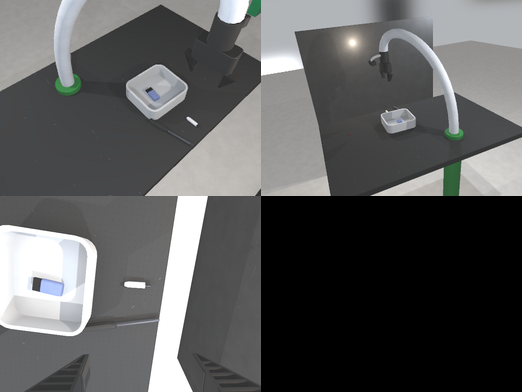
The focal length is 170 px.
How far away from the viewer does the point at (x=206, y=208) sit, in cm?
87.7cm
How far away from the viewer does the plug at pixel (x=136, y=284) sit, in cm?
32.2cm
Need depth of the screwdriver at pixel (x=115, y=324) from the camera. [cm]
33.9cm
